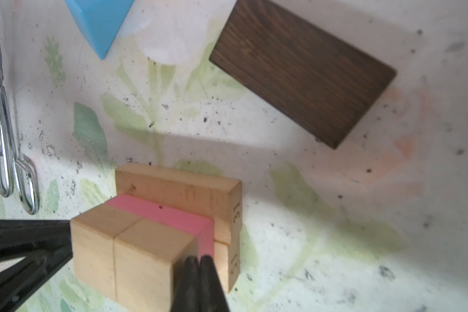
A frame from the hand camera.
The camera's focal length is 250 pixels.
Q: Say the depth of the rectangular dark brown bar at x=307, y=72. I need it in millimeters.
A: 89 mm
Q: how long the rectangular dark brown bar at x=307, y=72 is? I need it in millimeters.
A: 59 mm
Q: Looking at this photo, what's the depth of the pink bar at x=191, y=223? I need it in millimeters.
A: 113 mm
